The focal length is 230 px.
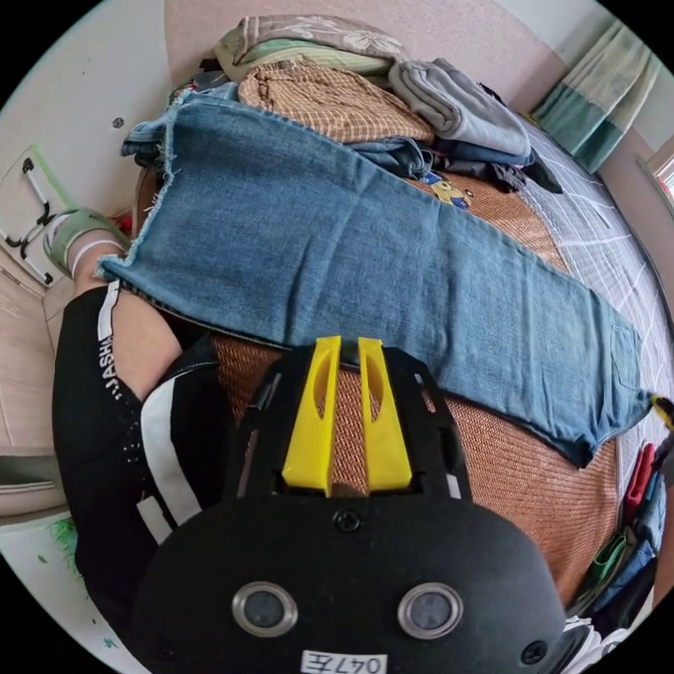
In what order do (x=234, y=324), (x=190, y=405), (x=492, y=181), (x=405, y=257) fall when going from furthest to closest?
(x=492, y=181) → (x=405, y=257) → (x=234, y=324) → (x=190, y=405)

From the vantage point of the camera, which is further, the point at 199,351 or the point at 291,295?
the point at 291,295

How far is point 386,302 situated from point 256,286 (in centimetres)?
15.4

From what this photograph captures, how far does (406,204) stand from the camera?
32.8 cm

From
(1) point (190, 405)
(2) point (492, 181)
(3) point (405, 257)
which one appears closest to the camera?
(1) point (190, 405)

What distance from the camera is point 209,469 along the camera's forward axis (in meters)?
0.162

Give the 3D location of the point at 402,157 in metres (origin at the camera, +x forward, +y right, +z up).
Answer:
(0.324, 0.108, 0.310)

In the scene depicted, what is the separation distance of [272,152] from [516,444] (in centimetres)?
54.2

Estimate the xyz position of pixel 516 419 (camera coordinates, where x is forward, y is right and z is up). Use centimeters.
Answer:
(26.8, 26.0, -12.1)

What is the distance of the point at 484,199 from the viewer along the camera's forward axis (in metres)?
0.396

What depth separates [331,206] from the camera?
1.001 feet

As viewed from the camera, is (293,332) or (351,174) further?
(351,174)

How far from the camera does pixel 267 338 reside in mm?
242

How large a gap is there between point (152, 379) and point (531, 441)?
49.7 centimetres

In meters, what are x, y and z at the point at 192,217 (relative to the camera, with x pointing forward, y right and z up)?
(0.266, -0.202, 0.165)

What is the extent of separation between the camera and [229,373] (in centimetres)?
24.3

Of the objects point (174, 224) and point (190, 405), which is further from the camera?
point (174, 224)

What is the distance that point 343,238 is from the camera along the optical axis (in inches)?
11.53

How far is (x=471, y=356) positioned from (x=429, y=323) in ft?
0.244

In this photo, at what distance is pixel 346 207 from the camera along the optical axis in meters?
0.308

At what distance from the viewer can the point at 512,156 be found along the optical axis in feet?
1.159

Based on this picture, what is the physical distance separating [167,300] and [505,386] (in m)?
0.453

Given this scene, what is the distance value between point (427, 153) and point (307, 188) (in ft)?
0.884
